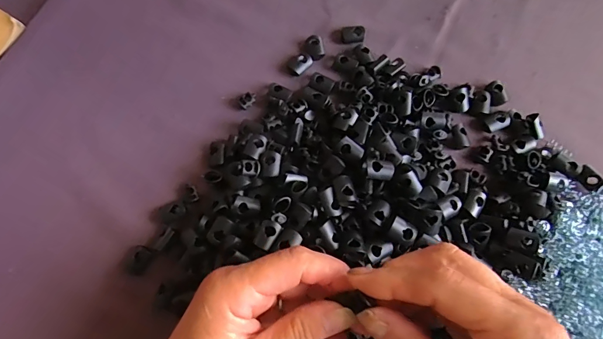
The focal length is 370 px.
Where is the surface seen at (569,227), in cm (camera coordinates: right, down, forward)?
(19.2, 4.2, 26.3)

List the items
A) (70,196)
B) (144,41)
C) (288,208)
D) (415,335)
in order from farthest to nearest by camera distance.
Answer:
1. (144,41)
2. (70,196)
3. (288,208)
4. (415,335)

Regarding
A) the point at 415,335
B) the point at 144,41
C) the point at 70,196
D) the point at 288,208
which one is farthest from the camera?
the point at 144,41

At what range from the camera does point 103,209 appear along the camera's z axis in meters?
0.292

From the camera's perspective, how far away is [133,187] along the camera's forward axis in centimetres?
29.8

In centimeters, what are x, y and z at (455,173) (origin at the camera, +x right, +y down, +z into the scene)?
(12.1, 0.3, 29.0)

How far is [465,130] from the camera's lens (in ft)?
0.979

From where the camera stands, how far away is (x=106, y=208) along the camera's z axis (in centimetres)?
29.3

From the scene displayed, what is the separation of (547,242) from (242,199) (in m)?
0.217

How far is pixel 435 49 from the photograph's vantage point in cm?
32.7

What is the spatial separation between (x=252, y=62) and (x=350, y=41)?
89mm

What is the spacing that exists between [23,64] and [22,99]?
3.7 centimetres

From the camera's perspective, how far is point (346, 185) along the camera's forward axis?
0.253 meters

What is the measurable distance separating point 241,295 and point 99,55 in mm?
260

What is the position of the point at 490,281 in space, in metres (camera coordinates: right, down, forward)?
(0.090, 0.053, 0.174)

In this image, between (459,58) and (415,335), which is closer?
(415,335)

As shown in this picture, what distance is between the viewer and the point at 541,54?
1.061 ft

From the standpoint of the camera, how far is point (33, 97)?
1.022ft

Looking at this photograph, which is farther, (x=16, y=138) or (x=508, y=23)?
(x=508, y=23)

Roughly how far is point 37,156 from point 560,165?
1.349ft

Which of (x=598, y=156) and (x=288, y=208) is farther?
(x=598, y=156)

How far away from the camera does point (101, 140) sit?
30.4cm

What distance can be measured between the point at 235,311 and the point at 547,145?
27.7cm
